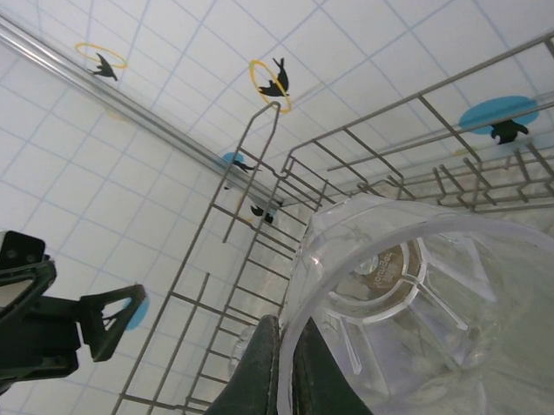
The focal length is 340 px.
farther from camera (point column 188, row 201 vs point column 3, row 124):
point column 188, row 201
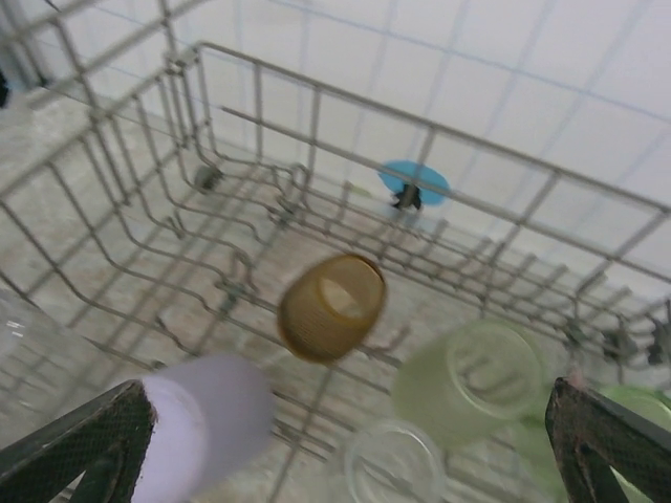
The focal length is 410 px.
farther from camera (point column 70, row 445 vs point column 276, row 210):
point column 276, row 210
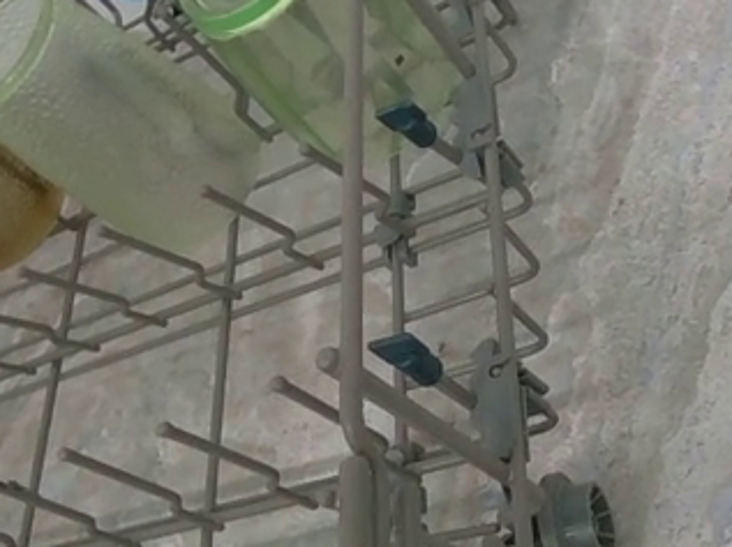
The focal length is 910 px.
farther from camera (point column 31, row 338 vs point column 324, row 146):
point column 31, row 338
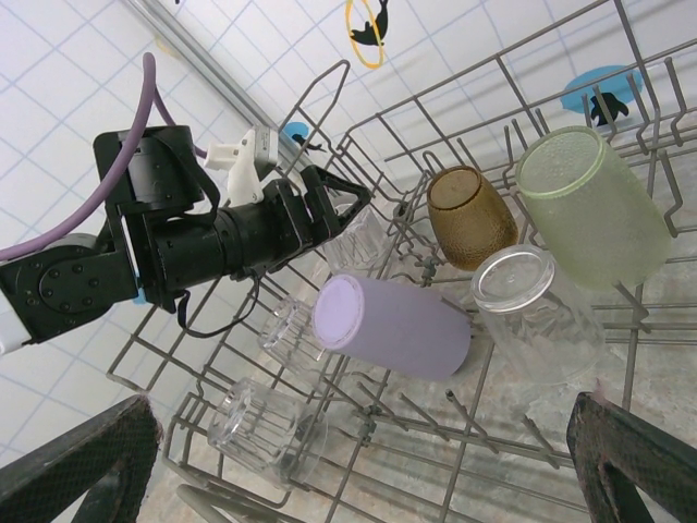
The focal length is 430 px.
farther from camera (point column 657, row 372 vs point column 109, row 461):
point column 657, row 372
